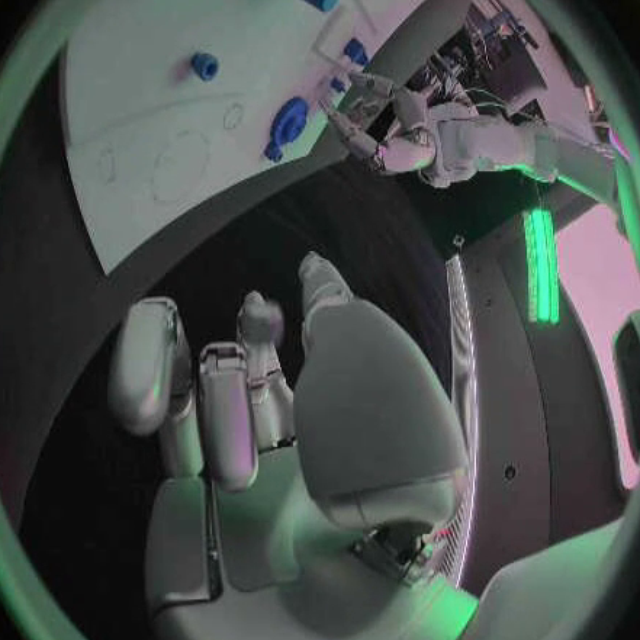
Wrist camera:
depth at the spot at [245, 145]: 7.4 inches
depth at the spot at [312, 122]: 10.7 inches
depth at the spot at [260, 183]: 11.8 inches
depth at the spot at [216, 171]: 7.1 inches
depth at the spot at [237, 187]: 9.7 inches
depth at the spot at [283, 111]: 7.3 inches
